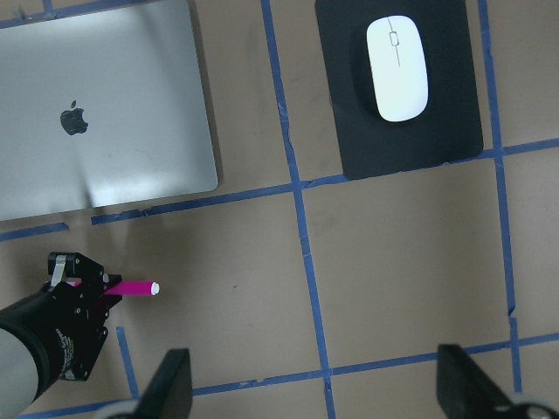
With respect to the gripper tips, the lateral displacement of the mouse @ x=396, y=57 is 109mm right.
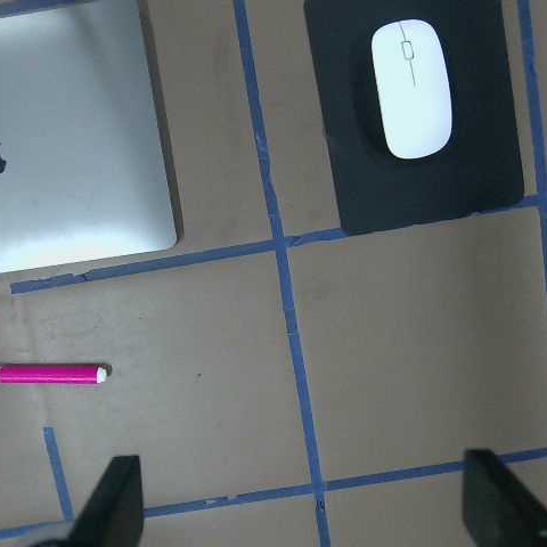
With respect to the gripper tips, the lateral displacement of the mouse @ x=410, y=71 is 108mm right.
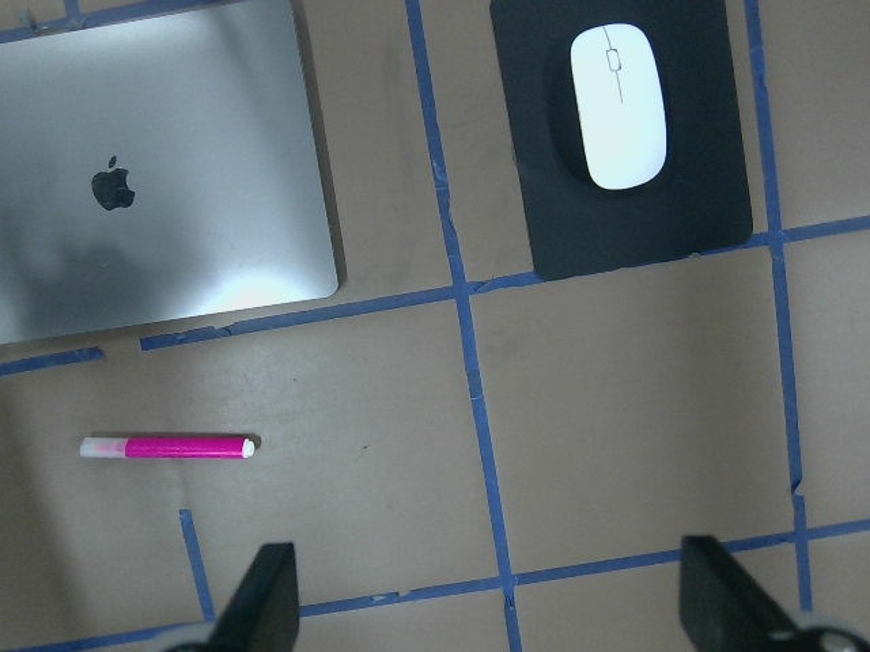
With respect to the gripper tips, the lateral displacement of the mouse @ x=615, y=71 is 106mm right.
